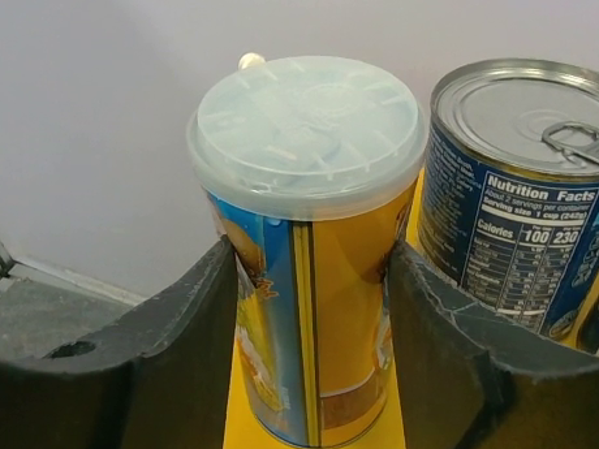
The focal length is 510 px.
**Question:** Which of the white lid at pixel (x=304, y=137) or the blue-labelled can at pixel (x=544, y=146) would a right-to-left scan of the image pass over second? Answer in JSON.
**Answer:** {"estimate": "the white lid"}

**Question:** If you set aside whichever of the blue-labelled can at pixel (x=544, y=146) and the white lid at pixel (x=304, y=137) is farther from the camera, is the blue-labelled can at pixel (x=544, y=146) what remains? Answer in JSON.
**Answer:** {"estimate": "no"}

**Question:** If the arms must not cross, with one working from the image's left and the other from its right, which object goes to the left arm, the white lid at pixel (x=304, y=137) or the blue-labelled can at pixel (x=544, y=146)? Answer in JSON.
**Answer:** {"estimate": "the white lid"}

